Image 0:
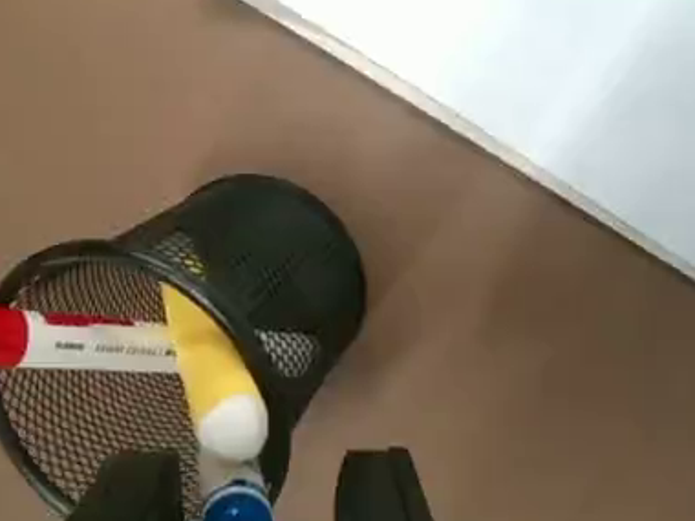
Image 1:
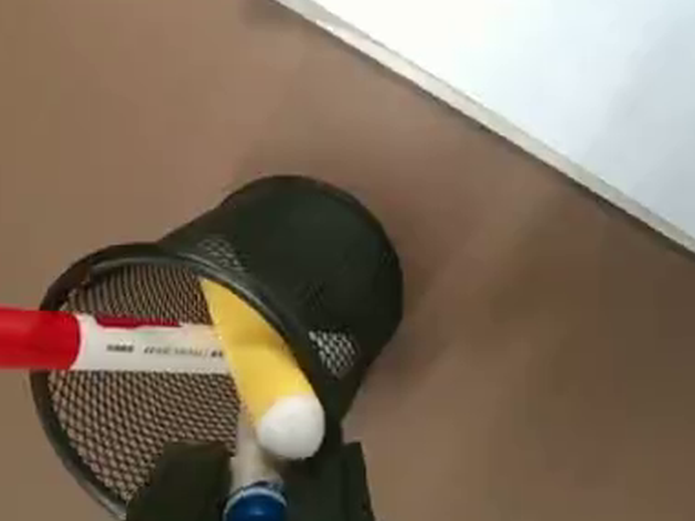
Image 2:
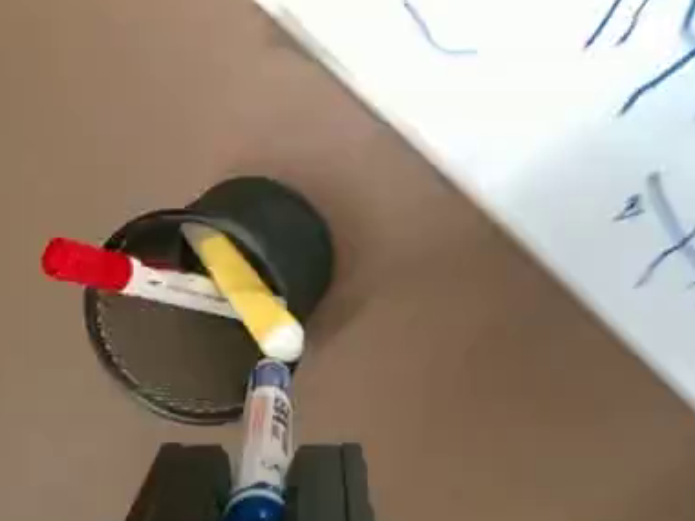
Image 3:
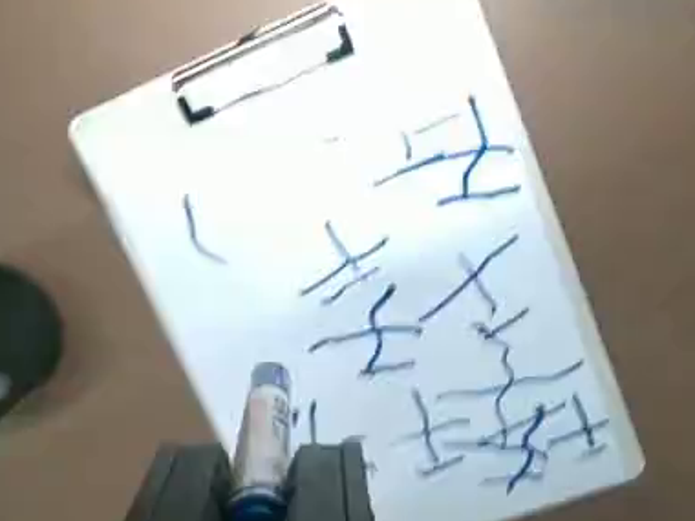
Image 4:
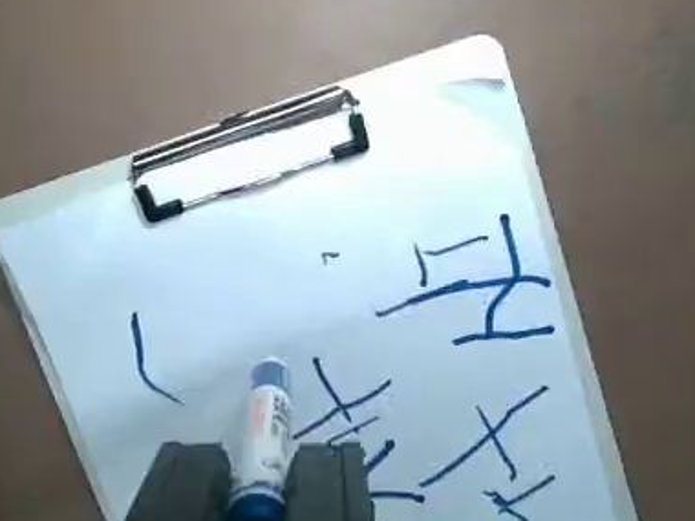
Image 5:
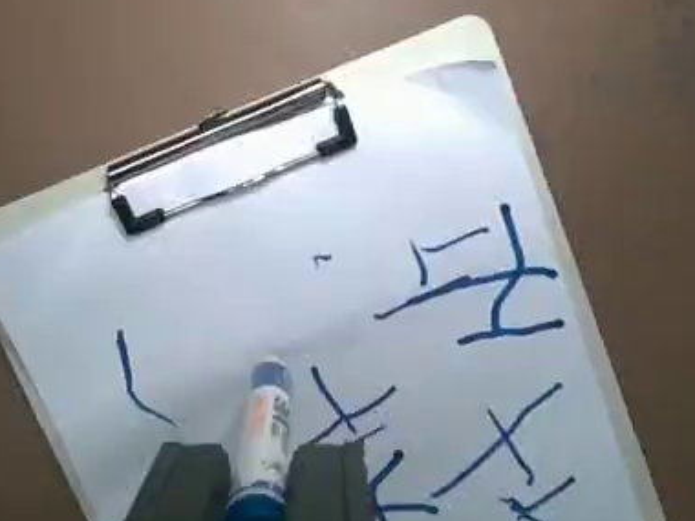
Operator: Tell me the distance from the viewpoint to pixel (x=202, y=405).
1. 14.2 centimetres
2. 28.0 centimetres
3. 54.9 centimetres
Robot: 2
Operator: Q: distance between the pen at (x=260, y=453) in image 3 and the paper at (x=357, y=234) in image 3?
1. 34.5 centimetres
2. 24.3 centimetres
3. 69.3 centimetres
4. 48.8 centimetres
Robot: 2
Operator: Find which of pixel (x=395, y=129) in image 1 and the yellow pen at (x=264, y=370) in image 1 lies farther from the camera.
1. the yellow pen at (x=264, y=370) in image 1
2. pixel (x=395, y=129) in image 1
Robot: 2
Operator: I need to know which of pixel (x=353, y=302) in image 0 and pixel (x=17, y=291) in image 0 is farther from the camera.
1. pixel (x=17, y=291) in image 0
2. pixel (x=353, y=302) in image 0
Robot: 2
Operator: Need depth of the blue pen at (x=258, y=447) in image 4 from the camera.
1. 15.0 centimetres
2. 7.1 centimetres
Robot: 1
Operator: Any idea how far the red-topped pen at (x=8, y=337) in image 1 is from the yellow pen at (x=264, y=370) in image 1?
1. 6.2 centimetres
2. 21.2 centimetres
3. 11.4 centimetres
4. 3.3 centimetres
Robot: 1
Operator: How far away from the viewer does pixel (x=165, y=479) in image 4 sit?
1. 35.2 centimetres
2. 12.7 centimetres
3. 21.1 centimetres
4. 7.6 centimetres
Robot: 2
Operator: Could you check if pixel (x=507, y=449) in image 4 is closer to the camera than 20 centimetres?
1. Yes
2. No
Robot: 2
